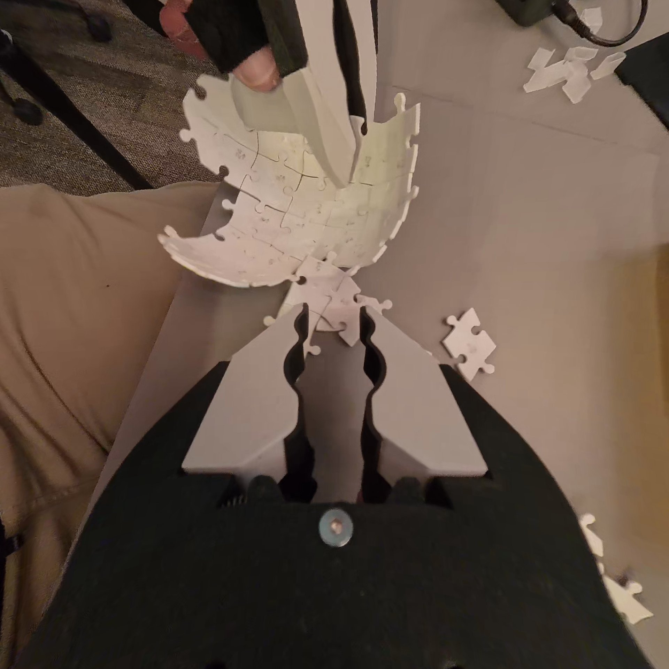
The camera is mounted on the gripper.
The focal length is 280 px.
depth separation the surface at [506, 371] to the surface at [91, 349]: 4.4cm.
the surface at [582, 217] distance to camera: 17.9cm.
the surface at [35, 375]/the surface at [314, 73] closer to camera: The surface at [314, 73].
